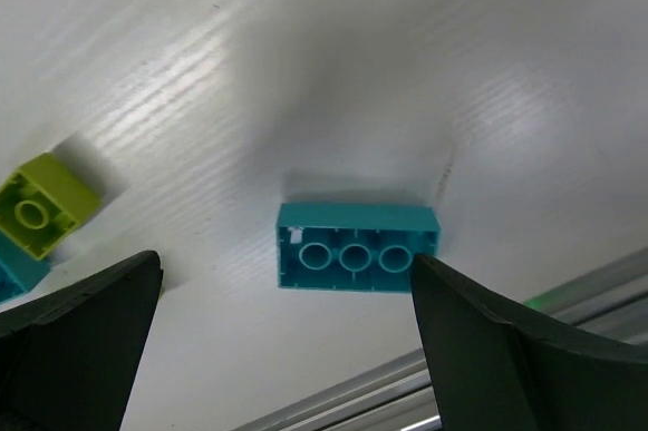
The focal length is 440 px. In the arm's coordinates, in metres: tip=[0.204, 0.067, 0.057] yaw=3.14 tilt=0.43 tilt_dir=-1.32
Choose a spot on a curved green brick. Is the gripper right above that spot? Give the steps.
Curved green brick: at (41, 204)
Spot straight below the gripper: (295, 222)
Offset right in the picture ≈ -0.105 m
Offset up in the picture ≈ 0.006 m
Picture right, in the arm's axes = (cos(yaw), sin(yaw)) = (cos(3.14), sin(3.14)) = (-1.000, 0.002)
Picture up, in the arm's axes = (-sin(yaw), cos(yaw)) = (-0.002, -1.000)
Move = offset right × picture right + offset up × picture up = -0.105 × (-1.000, 0.002) + 0.006 × (-0.002, -1.000) = (0.105, -0.006) m
Target = tip + move = (0.204, 0.067) + (0.105, -0.006) = (0.309, 0.061) m
Distance to move = √(0.105² + (-0.006)²) = 0.105 m
Lined up (within 0.02 m)? 0.105 ≥ 0.02, so no
